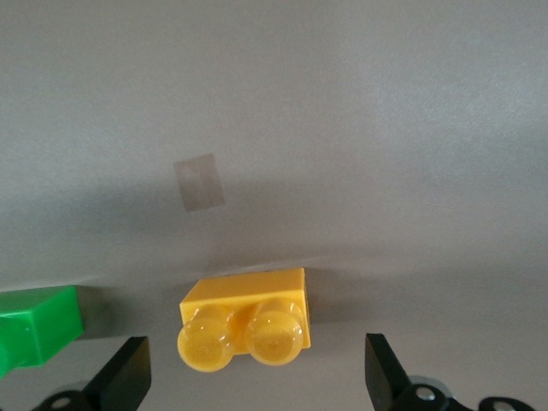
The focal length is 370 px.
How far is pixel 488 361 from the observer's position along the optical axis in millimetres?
214

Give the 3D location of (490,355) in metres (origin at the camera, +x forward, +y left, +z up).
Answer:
(0.214, -0.129, -0.089)

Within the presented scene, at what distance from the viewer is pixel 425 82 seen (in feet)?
0.644

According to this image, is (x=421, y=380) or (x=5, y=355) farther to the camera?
(x=421, y=380)

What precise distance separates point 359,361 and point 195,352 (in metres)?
0.106

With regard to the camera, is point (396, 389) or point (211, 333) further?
point (211, 333)

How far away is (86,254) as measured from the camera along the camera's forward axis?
22.1 centimetres

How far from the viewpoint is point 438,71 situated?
195 millimetres

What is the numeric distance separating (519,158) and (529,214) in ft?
0.108

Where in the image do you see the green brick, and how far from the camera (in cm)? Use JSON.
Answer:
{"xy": [22, 334], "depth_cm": 18.4}

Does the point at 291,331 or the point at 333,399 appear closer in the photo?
the point at 291,331

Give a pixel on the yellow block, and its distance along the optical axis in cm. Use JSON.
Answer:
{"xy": [246, 320], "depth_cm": 18.0}

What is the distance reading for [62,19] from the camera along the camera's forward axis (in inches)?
8.01

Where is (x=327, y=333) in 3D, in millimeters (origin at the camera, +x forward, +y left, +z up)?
(218, -32, -77)

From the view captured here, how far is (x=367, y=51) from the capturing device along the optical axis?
0.643 ft

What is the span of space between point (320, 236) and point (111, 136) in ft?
0.438

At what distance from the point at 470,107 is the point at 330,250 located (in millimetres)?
111

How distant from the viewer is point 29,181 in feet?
0.713

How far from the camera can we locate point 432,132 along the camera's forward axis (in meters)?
0.199
